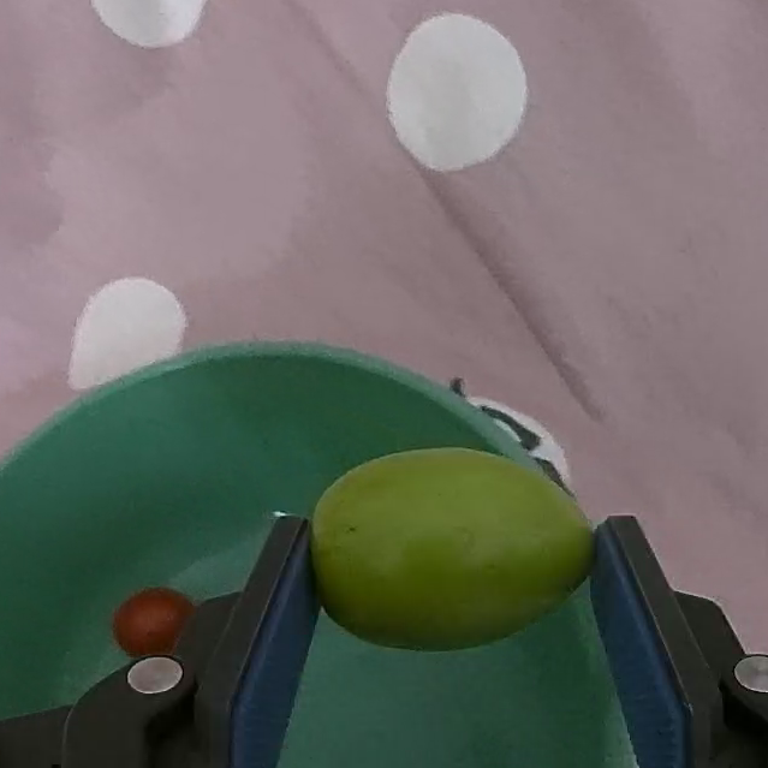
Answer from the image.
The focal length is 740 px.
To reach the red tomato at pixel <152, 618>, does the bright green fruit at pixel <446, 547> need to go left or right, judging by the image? left
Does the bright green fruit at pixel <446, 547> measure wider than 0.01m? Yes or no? yes
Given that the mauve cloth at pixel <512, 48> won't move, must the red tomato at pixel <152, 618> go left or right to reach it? right
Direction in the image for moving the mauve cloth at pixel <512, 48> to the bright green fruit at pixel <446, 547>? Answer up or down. down
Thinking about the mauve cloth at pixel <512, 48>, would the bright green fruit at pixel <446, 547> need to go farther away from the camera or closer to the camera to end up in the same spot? farther
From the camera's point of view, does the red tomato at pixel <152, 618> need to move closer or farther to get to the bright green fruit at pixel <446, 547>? closer
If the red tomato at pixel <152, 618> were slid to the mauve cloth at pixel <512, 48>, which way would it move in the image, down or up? up
